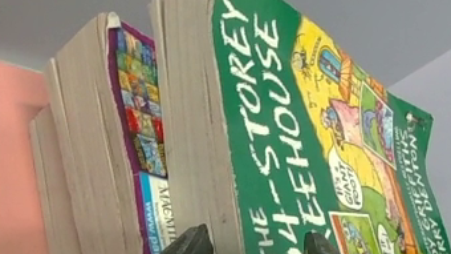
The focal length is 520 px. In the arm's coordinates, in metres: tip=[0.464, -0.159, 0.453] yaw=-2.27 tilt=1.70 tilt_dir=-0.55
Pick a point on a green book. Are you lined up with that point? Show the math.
Green book: at (291, 145)
Spot straight below the gripper: (252, 242)
Offset right in the image ≈ 0.009 m
Offset up in the image ≈ 0.050 m
Image right, in the arm's axes = (cos(yaw), sin(yaw)) = (cos(-2.27), sin(-2.27)) = (-0.644, -0.765)
Image up, in the arm's axes = (-sin(yaw), cos(yaw)) = (0.765, -0.644)
Move = offset right · image right + offset up · image up = 0.009 · (-0.644, -0.765) + 0.050 · (0.765, -0.644) = (0.032, -0.039) m
Goal = tip + move = (0.464, -0.159) + (0.032, -0.039) = (0.496, -0.198) m
Length of the move = √(0.032² + (-0.039)²) = 0.050 m
Lined up (within 0.02 m)? 0.050 ≥ 0.02, so no
